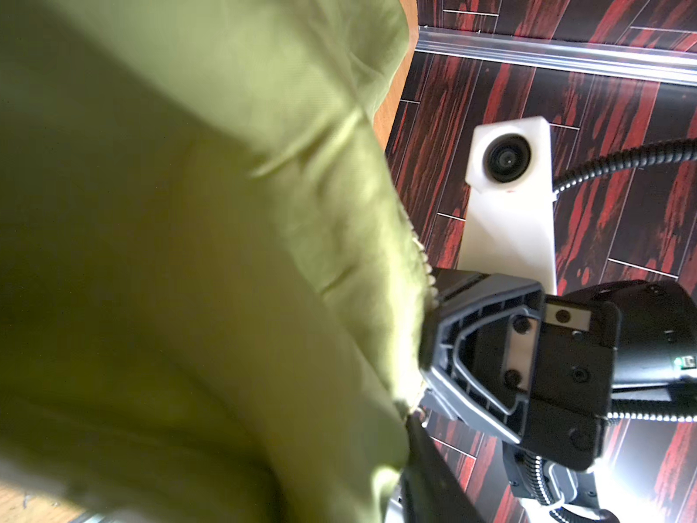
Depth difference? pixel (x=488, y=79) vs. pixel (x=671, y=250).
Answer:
0.112 metres
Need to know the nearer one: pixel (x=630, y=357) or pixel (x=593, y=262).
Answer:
Pixel (x=630, y=357)
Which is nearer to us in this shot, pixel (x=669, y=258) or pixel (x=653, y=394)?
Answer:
Pixel (x=653, y=394)
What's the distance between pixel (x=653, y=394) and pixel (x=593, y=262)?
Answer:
0.504 metres
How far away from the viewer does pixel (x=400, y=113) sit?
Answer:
0.706 metres
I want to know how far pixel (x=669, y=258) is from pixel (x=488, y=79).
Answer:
0.483 metres
